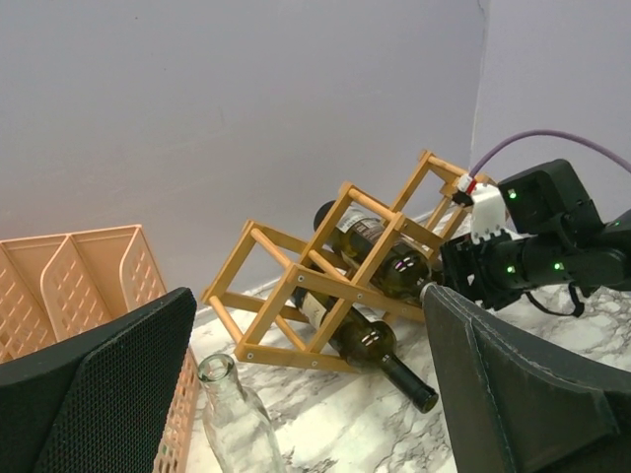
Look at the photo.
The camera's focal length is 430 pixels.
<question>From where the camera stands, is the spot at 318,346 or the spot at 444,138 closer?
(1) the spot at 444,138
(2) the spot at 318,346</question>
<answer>2</answer>
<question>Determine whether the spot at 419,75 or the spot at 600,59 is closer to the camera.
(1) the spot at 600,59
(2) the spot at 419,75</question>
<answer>1</answer>
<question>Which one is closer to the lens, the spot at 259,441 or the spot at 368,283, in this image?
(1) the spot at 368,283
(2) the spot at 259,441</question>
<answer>2</answer>
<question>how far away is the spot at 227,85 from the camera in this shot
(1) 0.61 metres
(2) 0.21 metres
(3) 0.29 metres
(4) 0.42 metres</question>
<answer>1</answer>
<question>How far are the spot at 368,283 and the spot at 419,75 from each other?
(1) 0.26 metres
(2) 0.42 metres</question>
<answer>2</answer>
